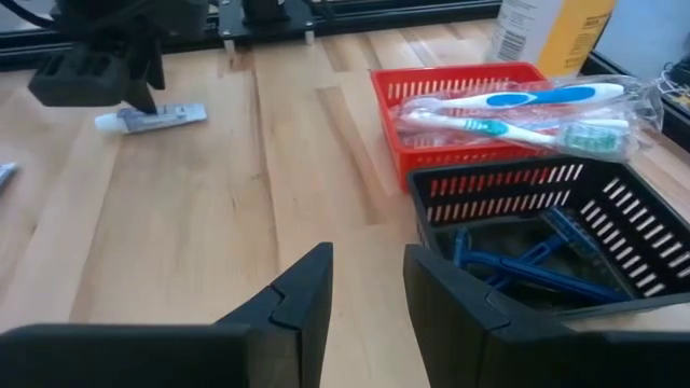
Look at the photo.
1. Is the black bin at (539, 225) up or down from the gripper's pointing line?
In the end effector's frame, the vertical direction toward the black bin at (539, 225) is down.
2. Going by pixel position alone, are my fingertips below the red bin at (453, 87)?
Yes.
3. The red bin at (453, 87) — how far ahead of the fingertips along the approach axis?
24.7 cm.
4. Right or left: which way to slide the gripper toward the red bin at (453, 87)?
I'm going with right.
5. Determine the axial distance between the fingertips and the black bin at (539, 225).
14.5 cm or so.
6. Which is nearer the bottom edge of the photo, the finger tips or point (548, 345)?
Point (548, 345) is nearer the bottom of the photo than the finger tips.
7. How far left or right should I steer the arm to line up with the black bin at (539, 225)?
For the black bin at (539, 225): 13.8 cm to the right.
